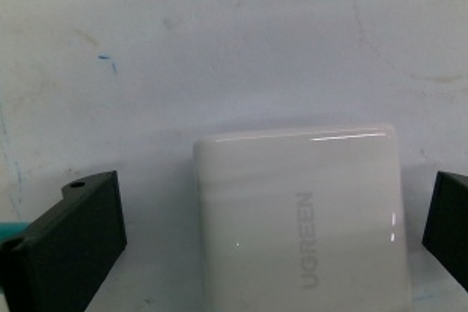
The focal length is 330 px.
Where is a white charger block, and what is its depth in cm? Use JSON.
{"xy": [307, 290], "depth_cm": 6.9}
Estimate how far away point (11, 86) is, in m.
0.097
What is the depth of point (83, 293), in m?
0.068
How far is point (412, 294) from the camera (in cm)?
9.6
